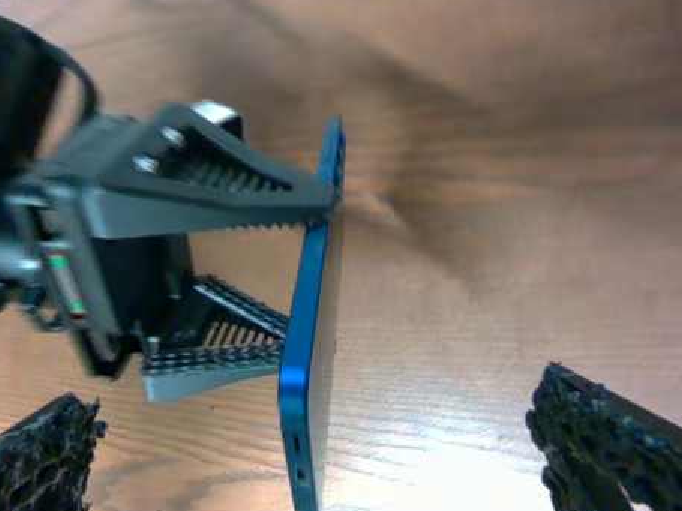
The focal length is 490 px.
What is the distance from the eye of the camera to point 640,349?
0.278 m

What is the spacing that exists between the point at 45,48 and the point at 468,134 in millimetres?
252

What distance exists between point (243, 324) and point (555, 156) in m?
0.214

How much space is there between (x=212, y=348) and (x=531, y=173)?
0.720 ft

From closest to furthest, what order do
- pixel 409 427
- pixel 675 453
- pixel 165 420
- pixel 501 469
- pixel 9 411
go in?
1. pixel 675 453
2. pixel 501 469
3. pixel 409 427
4. pixel 165 420
5. pixel 9 411

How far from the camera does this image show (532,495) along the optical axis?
0.938ft

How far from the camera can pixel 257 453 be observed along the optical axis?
1.152 feet

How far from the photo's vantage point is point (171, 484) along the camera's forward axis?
374mm

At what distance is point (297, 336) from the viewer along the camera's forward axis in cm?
13.0

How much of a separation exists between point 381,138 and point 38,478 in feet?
1.027

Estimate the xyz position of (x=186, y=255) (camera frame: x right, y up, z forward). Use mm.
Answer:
(-74, 0, 226)

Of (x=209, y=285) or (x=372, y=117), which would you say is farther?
(x=372, y=117)

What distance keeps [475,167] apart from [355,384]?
16.4 centimetres

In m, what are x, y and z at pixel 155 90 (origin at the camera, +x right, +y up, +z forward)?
(-0.175, 0.155, 0.440)

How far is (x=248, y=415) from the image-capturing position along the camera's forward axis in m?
0.358

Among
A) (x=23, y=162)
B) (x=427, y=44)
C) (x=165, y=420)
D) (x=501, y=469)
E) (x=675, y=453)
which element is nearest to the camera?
(x=675, y=453)

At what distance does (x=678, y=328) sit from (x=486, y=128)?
0.513ft

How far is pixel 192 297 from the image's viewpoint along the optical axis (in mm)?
234

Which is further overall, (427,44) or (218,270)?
(218,270)

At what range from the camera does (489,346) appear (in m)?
0.306

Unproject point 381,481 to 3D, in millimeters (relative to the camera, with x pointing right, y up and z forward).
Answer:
(25, -145, 317)

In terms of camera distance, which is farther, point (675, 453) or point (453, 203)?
point (453, 203)

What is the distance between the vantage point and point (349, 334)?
339 millimetres
